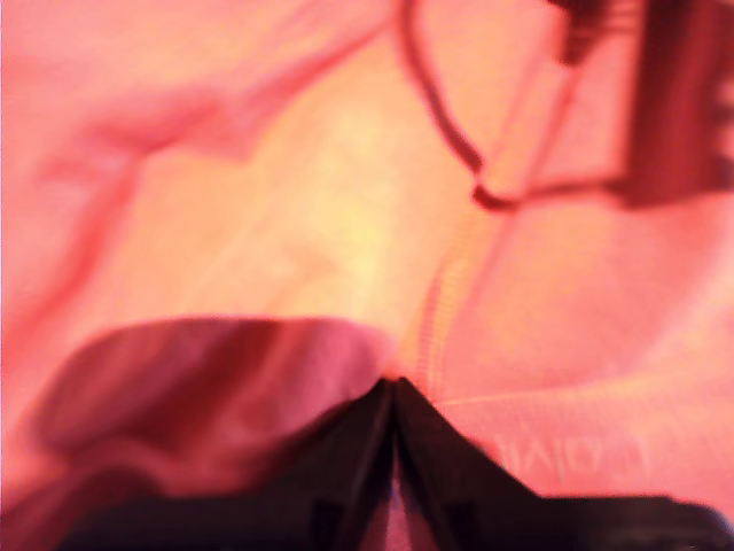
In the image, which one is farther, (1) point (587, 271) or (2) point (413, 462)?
(1) point (587, 271)

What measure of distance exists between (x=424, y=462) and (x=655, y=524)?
4.2cm

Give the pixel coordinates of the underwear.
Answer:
(287,207)

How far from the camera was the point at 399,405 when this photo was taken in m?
0.114

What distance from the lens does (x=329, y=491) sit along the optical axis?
0.080 meters

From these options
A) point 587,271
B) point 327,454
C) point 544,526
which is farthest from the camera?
point 587,271

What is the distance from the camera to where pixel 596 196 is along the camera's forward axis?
15.7 centimetres

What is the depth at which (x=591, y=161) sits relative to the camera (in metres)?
0.157

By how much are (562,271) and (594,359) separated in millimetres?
27

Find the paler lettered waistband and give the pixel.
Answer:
[574,449]

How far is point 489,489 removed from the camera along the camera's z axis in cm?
8.0

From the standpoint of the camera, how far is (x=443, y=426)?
0.102 metres

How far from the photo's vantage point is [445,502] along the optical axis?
0.076 metres

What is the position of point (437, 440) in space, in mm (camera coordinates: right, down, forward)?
(11, 29, 97)

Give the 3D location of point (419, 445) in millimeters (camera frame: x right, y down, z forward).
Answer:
(7, 30, 96)

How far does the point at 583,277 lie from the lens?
0.505 feet

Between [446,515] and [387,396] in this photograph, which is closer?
[446,515]
